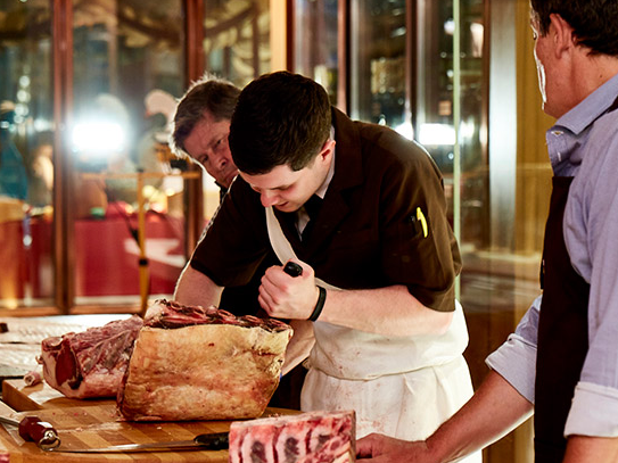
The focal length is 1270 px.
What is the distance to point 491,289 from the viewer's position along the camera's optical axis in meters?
4.68

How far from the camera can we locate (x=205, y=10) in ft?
34.8

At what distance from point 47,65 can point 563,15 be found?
28.5 feet

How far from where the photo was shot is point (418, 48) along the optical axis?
22.2 feet

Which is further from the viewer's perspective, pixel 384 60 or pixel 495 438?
pixel 384 60

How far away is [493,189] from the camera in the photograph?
4691 mm

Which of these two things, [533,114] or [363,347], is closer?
[363,347]

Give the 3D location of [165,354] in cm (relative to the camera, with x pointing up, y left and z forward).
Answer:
(-27, 31, 276)

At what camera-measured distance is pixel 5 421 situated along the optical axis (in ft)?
9.04

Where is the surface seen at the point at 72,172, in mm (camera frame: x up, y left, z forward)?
(474, 1897, 10313)

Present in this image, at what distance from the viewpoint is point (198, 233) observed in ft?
35.2

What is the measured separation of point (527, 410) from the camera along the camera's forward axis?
238 cm

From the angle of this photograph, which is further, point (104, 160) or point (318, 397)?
point (104, 160)

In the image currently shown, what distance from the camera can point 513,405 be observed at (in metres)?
2.37

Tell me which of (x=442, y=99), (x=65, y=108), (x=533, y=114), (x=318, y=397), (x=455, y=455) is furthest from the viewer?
(x=65, y=108)

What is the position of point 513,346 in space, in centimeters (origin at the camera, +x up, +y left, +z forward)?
(-21, -38, 236)

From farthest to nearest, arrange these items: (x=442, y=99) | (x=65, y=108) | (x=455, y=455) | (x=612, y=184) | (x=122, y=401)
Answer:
(x=65, y=108) > (x=442, y=99) > (x=122, y=401) > (x=455, y=455) > (x=612, y=184)

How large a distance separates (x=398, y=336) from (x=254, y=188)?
1.70 feet

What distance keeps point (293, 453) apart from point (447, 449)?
407 mm

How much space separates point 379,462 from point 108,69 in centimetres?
853

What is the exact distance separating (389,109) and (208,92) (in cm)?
338

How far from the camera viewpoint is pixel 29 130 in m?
10.3

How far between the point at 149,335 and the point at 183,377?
0.12 m
